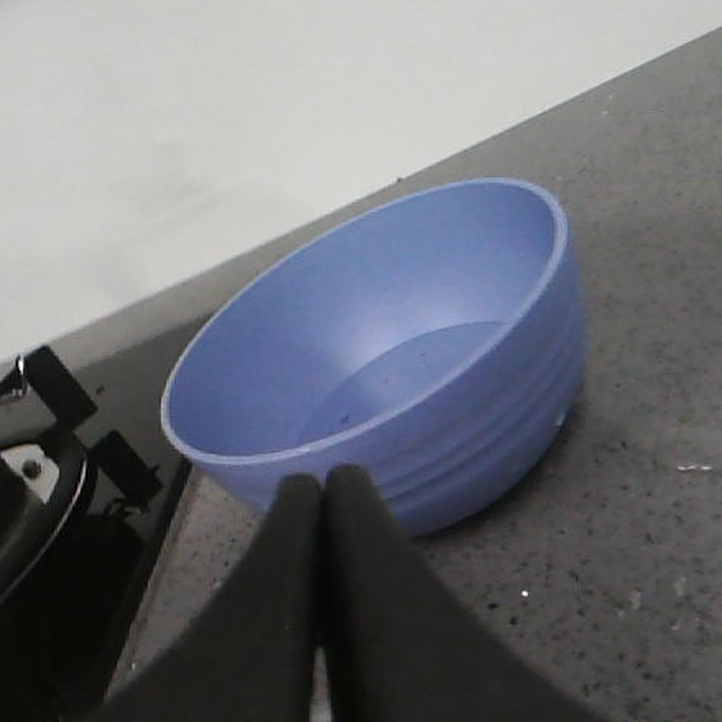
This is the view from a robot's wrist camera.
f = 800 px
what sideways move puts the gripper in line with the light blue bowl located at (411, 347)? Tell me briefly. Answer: 0.037 meters to the right, roughly.
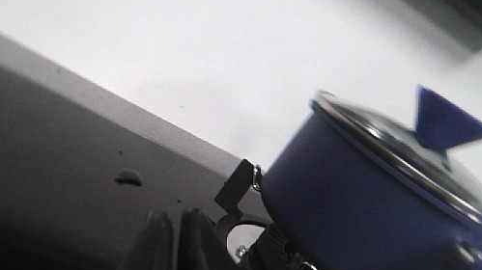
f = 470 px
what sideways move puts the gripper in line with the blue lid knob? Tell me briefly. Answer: 0.182 meters to the right, roughly.
